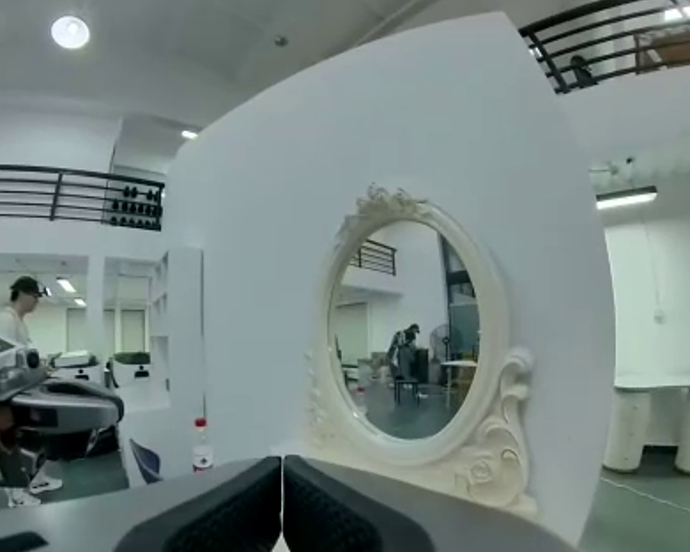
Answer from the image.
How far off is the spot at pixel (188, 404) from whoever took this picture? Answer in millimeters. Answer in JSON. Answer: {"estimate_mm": 1471}
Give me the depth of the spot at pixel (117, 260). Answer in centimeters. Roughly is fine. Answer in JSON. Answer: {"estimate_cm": 287}
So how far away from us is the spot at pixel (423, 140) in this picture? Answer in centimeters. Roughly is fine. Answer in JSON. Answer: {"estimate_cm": 66}
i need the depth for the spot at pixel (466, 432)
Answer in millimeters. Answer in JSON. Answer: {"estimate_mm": 489}
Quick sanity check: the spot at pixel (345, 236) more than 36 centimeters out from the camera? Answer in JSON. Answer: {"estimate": true}
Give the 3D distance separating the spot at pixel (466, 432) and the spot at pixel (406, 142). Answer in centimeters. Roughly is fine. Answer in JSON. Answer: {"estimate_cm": 70}
